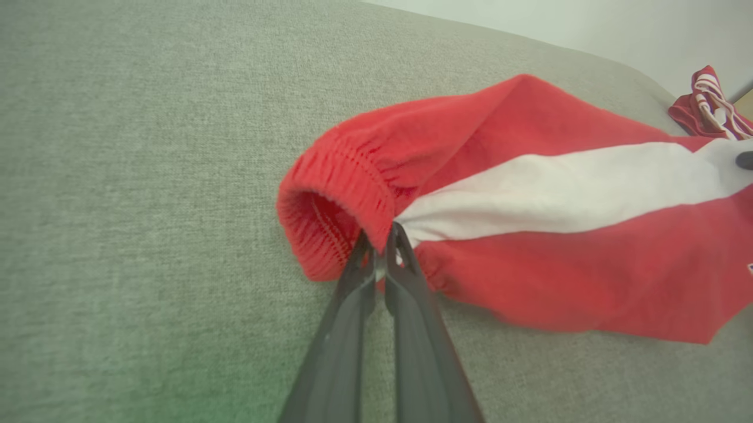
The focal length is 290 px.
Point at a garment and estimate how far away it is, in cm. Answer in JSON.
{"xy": [573, 215], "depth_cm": 10.1}
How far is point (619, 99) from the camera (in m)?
0.305
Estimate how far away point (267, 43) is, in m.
0.181
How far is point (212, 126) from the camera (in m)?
0.132
